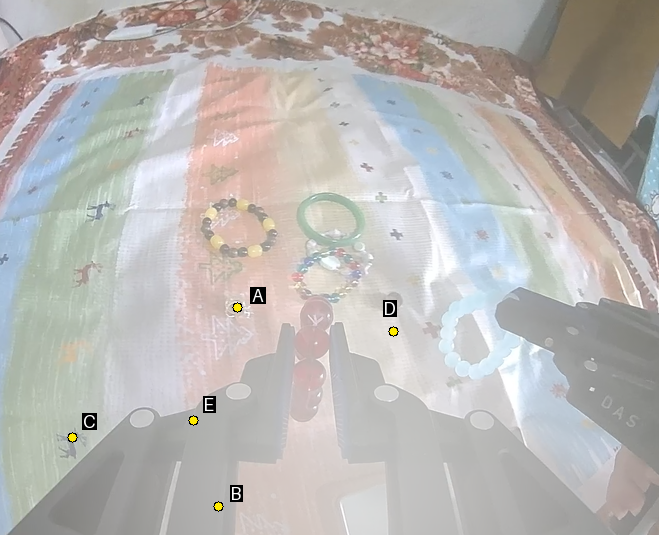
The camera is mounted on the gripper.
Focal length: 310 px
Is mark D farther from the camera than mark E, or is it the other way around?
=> Mark D.
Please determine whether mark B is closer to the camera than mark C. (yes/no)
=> Yes.
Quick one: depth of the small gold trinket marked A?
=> Approximately 26.3 centimetres.
